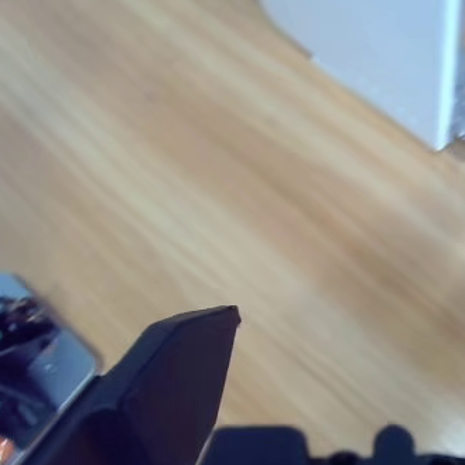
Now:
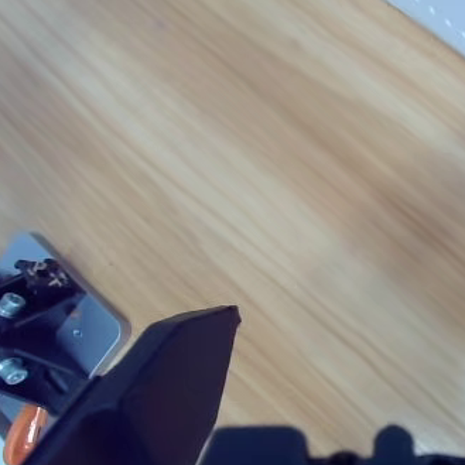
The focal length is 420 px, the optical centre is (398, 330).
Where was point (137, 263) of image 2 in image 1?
[115, 304]
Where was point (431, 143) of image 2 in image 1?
[391, 204]
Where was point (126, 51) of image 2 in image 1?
[118, 117]
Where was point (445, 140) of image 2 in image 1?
[403, 202]
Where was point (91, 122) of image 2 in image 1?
[79, 176]
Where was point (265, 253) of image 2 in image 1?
[240, 295]
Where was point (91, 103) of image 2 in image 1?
[81, 160]
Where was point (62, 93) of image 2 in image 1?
[53, 150]
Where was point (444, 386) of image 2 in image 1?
[404, 414]
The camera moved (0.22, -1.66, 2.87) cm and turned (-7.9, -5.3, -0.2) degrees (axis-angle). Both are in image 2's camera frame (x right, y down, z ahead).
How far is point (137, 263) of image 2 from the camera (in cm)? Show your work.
In image 1: (115, 304)
Lens distortion: small
Without the rotation = (115, 304) rotated by (7.9, 5.3, 0.2) degrees = (164, 247)
Shift in x = 164 - 137 = 27 px
Pixels from centre = 164 - 398 = -234 px
Depth = (focal length × move right - pixels from centre × move ahead) / shift = (420 × 0.22 - (-234) × 2.87) / 27 = (92.4 - (-671.58)) / 27 = 763.98 / 27 = 28.3 cm
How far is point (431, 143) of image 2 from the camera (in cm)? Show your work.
In image 1: (391, 204)
Lens distortion: small
Without the rotation = (391, 204) rotated by (7.9, 5.3, 0.2) degrees = (431, 137)
Shift in y = 137 - 143 = -6 px, too small to triangulate
Depth by eye ≈ 25.6 cm
